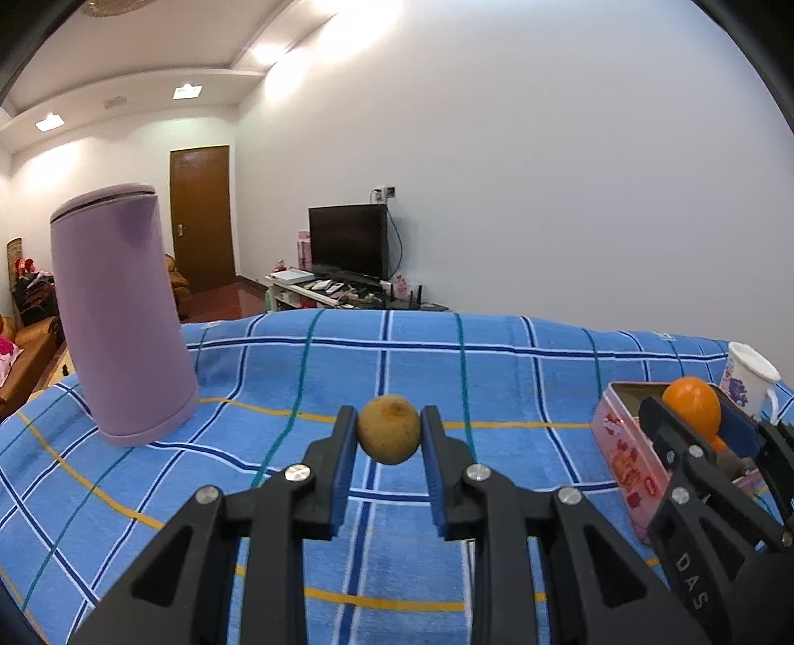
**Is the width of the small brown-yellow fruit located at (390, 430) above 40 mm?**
No

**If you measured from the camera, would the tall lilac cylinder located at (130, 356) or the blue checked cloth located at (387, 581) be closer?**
The blue checked cloth

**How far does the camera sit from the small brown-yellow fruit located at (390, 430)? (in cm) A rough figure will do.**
11 cm

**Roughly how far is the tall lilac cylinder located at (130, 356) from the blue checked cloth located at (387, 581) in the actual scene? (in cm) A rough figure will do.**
26 cm

